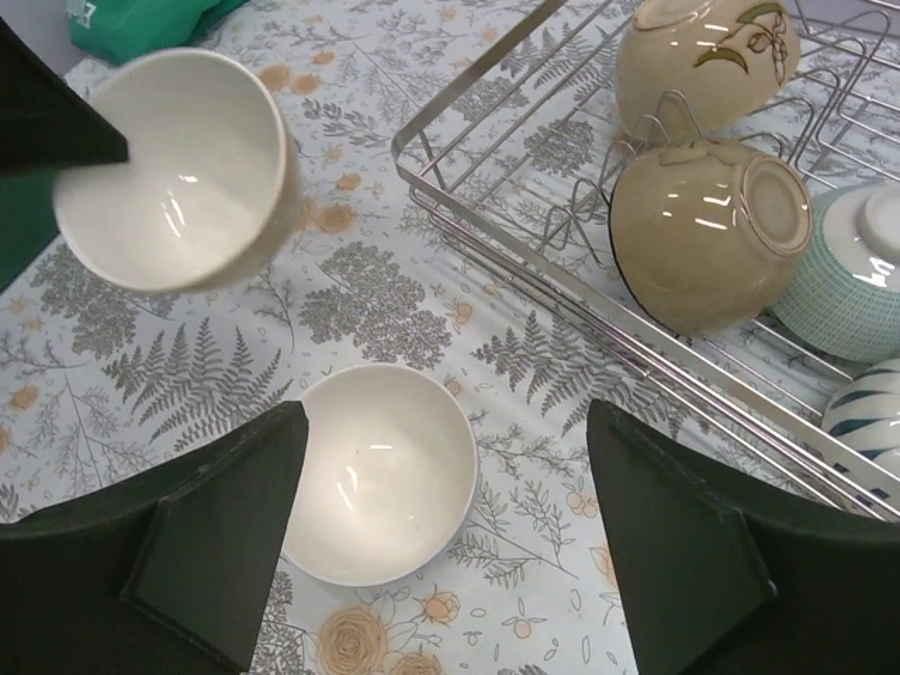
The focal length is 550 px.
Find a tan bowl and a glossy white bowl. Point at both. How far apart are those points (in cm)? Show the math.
Tan bowl: pixel (710, 217), depth ≈ 25.8 cm
Glossy white bowl: pixel (189, 217), depth ≈ 30.0 cm
Gap in the image plane ≈ 26.5 cm
Depth gap = 30.0 − 25.8 = 4.2 cm
Distance = √(gap in the image plane² + depth gap²) = √(26.5² + 4.2²) = 26.8 cm
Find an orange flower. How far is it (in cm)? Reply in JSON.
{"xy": [276, 76], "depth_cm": 54.7}
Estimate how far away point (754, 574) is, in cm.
6.8
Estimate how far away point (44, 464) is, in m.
0.393
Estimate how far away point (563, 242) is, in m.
0.409
